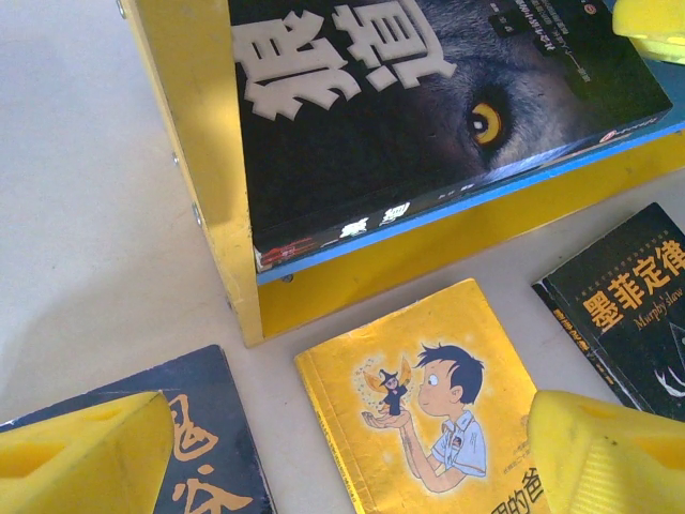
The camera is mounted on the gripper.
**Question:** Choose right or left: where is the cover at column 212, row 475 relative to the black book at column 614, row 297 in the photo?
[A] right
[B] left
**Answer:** [B]

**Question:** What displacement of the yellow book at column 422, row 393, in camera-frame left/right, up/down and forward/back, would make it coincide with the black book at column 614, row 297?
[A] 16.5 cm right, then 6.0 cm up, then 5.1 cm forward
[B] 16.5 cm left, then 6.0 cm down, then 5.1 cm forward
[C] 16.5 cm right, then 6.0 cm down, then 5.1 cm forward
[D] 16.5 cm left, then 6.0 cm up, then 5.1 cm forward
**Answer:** [A]

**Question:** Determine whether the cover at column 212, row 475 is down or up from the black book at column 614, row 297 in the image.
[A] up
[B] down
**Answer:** [B]

